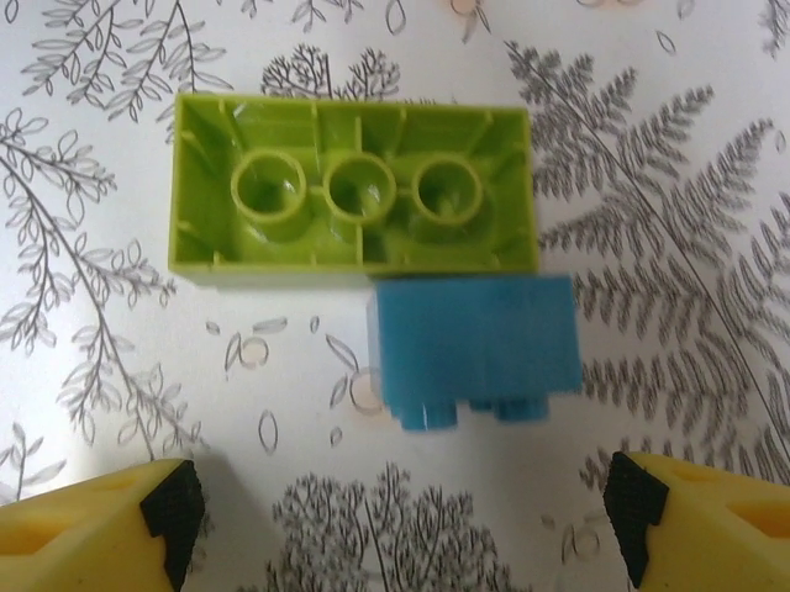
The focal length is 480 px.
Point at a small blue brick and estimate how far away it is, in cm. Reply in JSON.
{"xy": [475, 349], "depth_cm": 7.5}
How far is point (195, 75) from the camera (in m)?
0.107
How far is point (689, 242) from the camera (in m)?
0.116
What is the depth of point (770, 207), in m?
0.120
